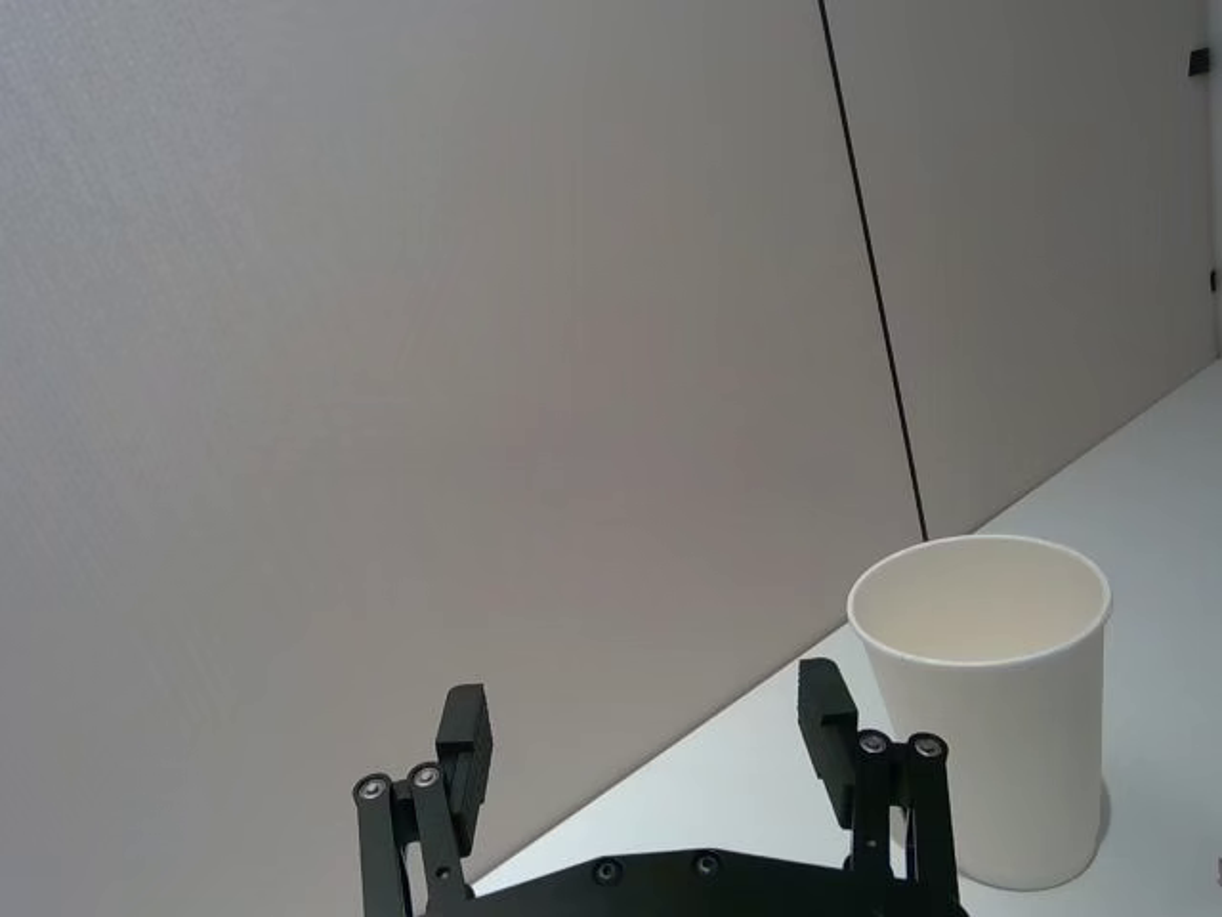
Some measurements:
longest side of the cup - 0.131 m.
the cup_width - 0.072 m.
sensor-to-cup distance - 0.245 m.
